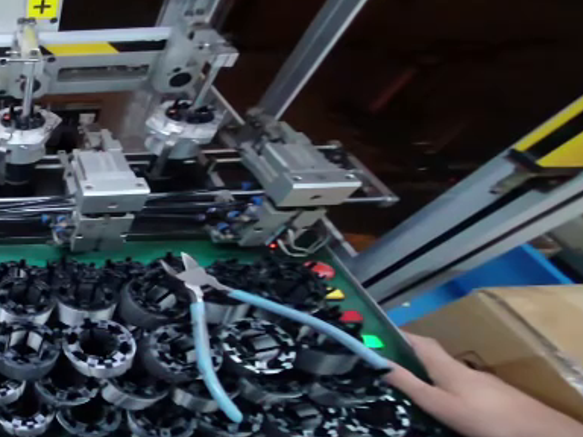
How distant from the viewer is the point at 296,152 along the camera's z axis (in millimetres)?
588

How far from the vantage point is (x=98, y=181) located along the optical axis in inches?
18.16

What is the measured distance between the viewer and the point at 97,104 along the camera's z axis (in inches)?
39.33

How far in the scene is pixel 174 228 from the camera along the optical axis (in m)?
0.668

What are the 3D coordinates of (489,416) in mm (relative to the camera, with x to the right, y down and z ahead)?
(137, 210, 549)

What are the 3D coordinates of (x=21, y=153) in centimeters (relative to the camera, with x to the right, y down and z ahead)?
(-24.8, -10.5, 50.7)

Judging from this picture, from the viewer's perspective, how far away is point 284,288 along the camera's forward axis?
47.3 cm

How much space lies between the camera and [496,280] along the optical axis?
153.8 cm

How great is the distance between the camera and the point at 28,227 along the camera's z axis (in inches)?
22.49

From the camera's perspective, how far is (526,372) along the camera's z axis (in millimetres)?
623

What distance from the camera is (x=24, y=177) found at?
562 mm
